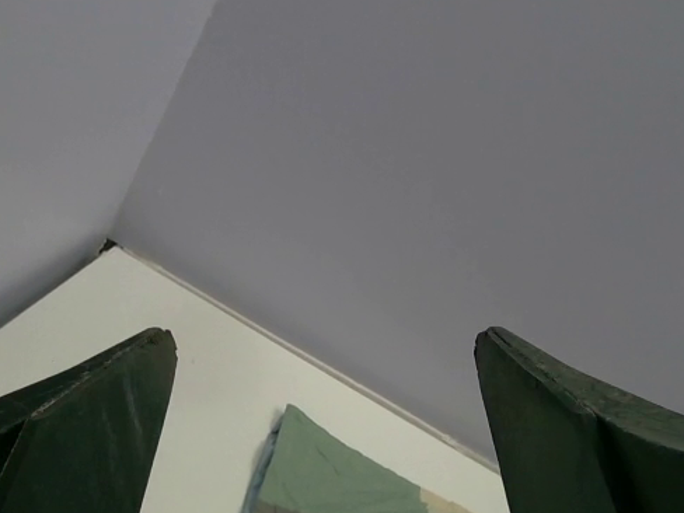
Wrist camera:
the camera and pixel (119, 67) less than 0.3 meters apart? Answer in JSON.
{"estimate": false}

how far is pixel (119, 67) from pixel (335, 478) in real life
Measure in meters. Answer in JSON.
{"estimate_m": 0.501}

What's the depth to pixel (377, 20), in meters? Answer in JSON.
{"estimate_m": 0.666}

is pixel (91, 272) further away than 1 meter from cam
Answer in JSON.
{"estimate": false}

